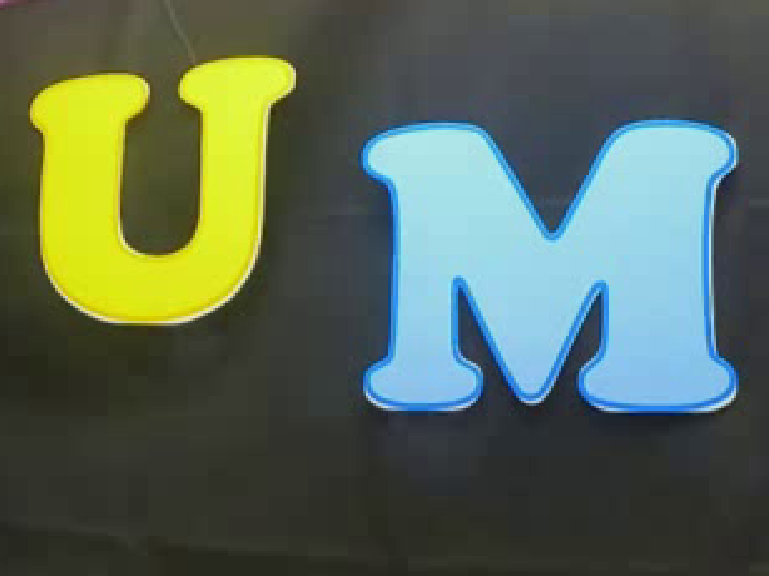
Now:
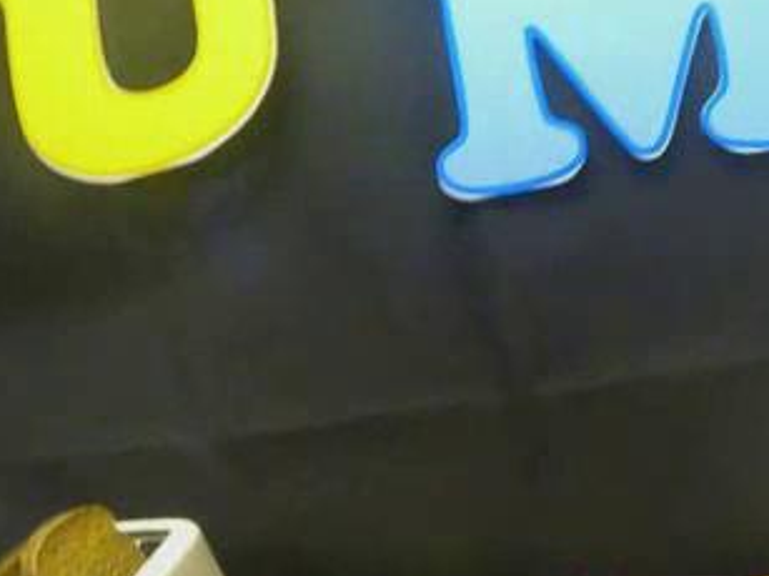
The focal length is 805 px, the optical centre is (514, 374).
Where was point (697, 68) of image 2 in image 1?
[583, 336]
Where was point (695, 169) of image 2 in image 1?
[567, 415]
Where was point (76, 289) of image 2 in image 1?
[62, 398]
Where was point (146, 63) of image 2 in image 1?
[153, 230]
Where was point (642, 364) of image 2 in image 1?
[492, 553]
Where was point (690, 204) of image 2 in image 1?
[562, 438]
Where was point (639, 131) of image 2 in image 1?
[527, 380]
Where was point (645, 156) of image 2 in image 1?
[528, 400]
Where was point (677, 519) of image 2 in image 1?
out of view
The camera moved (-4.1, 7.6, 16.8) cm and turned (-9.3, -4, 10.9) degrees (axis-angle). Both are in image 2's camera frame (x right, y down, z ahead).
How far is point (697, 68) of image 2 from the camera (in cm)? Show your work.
Match in image 1: (583, 336)
Lens distortion: too large to triangulate
Depth ≈ 54.9 cm
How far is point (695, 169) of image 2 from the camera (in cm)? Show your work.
Match in image 1: (567, 415)
Lens distortion: too large to triangulate
Depth ≈ 57.1 cm
